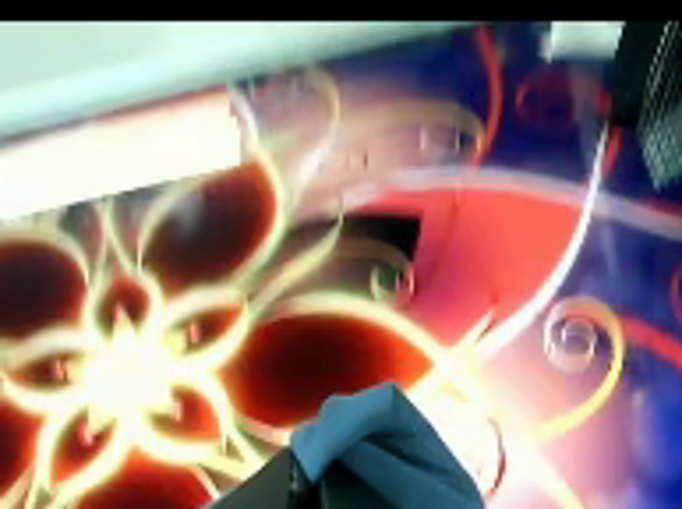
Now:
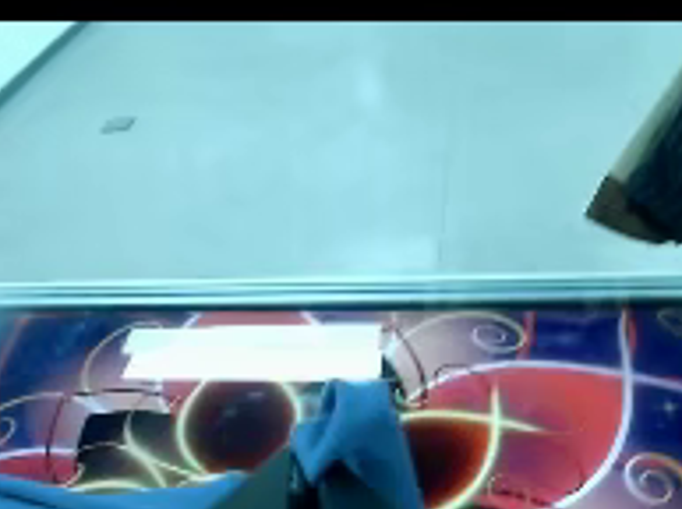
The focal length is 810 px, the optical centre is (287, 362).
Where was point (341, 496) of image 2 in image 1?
on the gripper
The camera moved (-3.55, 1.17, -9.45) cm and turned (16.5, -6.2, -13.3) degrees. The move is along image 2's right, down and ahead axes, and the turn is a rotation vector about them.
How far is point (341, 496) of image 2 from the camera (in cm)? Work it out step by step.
Same point in image 1: it moves with the camera, so can't triangulate
Depth by eye ~ 13.8 cm
